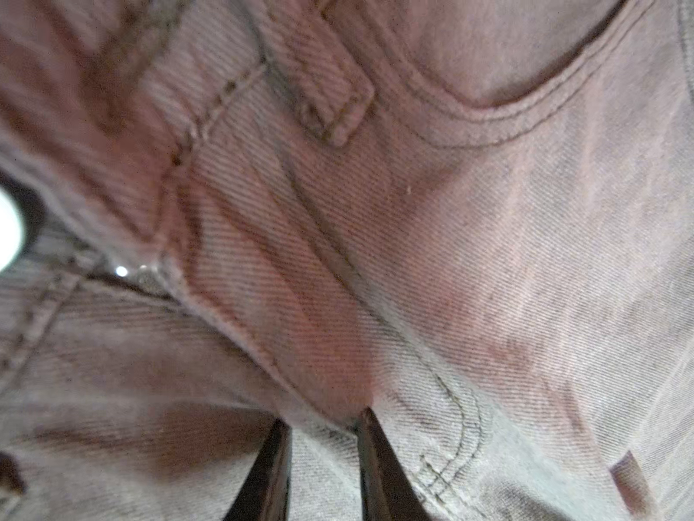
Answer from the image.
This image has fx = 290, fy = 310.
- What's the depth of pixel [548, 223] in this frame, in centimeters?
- around 11.4 cm
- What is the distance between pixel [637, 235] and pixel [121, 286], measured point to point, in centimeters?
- around 19.3 cm
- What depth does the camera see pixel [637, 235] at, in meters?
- around 0.138 m
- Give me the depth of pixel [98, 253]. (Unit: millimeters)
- around 55 mm
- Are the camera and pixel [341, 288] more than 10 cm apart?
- no
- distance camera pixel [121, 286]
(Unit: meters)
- around 0.059 m
